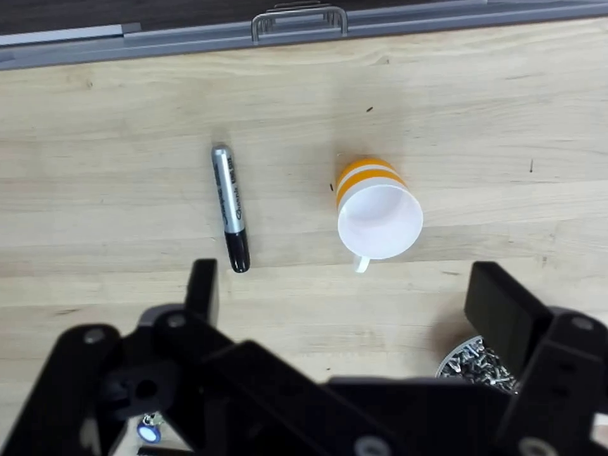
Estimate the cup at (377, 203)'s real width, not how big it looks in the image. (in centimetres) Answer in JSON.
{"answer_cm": 6.8}
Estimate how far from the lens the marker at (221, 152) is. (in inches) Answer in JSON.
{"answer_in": 18.0}
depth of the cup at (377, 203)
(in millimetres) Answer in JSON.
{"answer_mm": 402}
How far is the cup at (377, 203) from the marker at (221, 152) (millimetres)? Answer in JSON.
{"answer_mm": 158}
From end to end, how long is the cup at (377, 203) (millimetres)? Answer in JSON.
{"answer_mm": 99}
